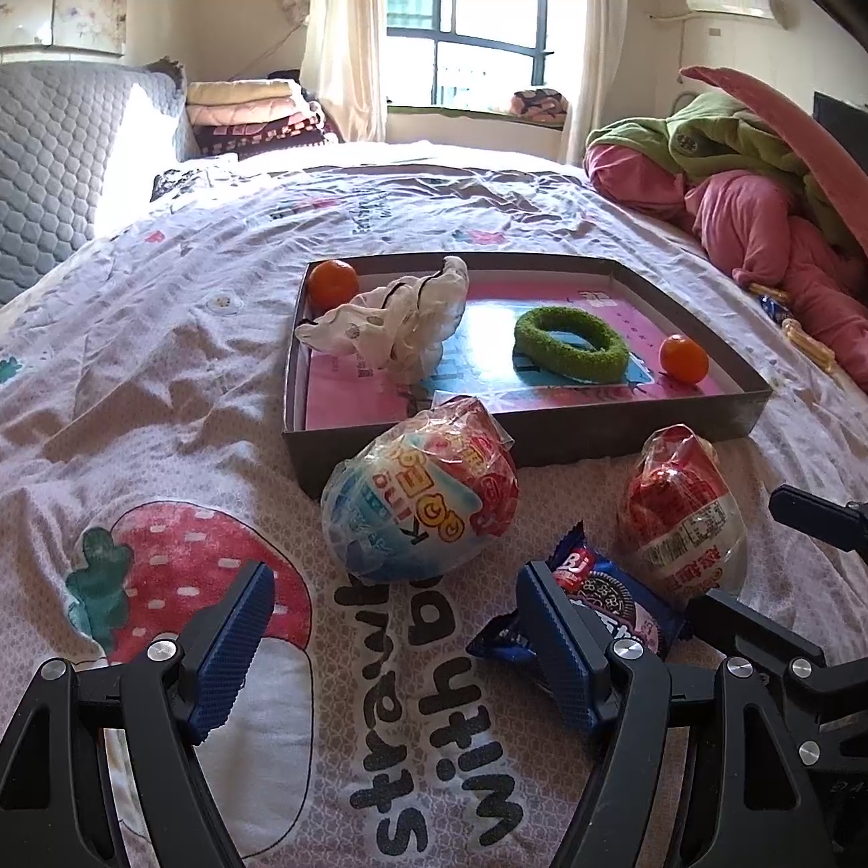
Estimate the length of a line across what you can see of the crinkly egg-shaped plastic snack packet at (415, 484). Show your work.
Actual size ≈ 5.2 cm
Opposite edges: (380, 436), (469, 559)
Size in the image = sqrt((469 - 380)^2 + (559 - 436)^2) = 152 px
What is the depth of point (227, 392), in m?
0.243
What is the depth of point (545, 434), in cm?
18.0
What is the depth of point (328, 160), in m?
0.877
